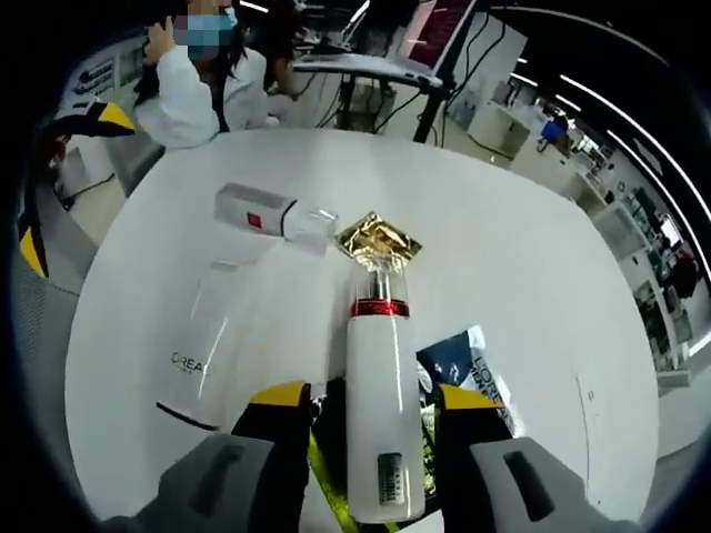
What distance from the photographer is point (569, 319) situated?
22.5 centimetres

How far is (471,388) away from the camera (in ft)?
0.500

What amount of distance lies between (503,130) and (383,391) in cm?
374.9

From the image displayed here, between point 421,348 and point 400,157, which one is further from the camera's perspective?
point 400,157

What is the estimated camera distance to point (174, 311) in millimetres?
135

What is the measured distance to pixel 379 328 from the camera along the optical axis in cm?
12.8

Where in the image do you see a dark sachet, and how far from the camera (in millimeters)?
[477,372], 161 millimeters

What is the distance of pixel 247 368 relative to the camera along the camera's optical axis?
0.431 ft

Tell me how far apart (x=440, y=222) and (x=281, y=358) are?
21.7 centimetres

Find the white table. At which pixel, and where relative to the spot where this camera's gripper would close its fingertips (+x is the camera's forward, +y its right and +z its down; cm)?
[521, 244], offset (15.3, 20.4, -10.1)

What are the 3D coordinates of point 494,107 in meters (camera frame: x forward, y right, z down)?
(2.309, 1.768, -2.399)

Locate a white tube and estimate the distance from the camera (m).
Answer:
[204, 354], 0.127 m

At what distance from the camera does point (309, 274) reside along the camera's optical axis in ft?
0.597

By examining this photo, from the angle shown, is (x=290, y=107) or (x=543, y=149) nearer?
(x=290, y=107)

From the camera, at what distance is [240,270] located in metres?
0.170

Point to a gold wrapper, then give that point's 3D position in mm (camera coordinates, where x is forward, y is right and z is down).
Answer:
[379,241], at (216, 9, -33)

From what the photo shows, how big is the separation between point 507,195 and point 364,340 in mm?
395

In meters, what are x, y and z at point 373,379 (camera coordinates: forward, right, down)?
(0.112, 0.002, 0.052)

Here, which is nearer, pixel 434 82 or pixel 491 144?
pixel 434 82

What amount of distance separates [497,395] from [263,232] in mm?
243

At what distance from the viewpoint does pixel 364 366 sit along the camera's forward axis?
4.60 inches

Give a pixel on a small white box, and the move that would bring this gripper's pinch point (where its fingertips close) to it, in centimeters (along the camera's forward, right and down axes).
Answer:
[272,213], offset (4.9, -9.1, -10.7)
